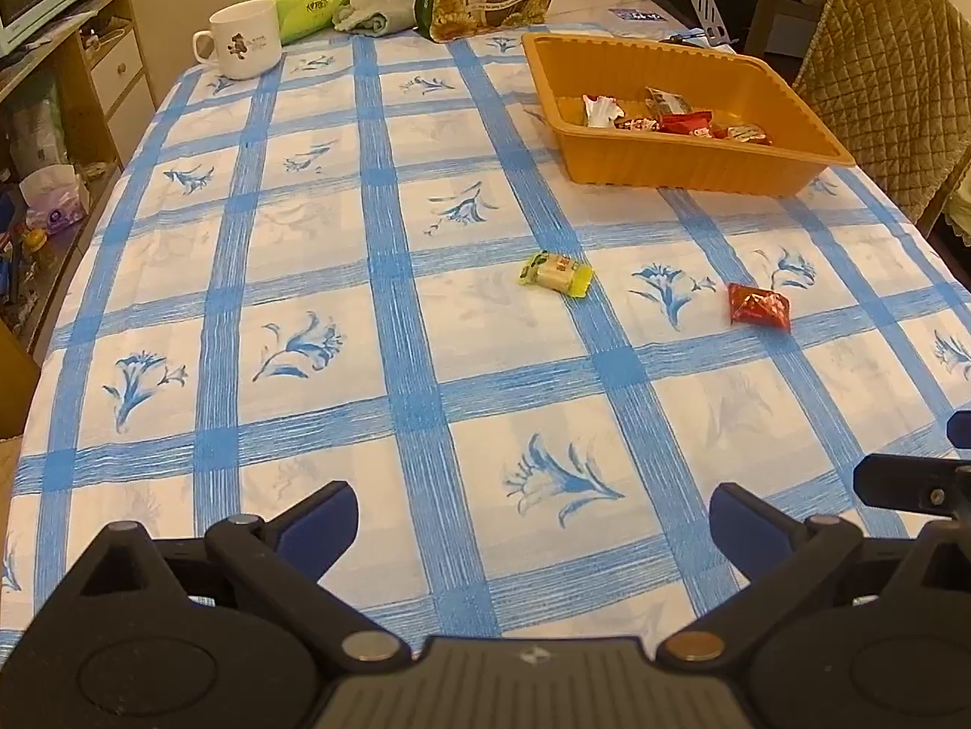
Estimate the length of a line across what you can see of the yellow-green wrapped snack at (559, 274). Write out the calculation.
True size ≈ 4.6 cm
Edges: (524, 264), (590, 284)
Size in pixels = √((590 − 524)² + (284 − 264)²) = 69 px
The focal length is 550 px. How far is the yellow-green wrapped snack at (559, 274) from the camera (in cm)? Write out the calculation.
Distance from the camera = focal length × true size ÷ size in pixels = 550 × 4.6 ÷ 69 = 36.7 cm
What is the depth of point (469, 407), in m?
0.301
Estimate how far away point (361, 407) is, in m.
0.295
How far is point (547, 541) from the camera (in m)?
0.258
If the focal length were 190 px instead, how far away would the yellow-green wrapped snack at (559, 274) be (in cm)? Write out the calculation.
Distance from the camera = focal length × true size ÷ size in pixels = 190 × 4.6 ÷ 69 = 12.7 cm
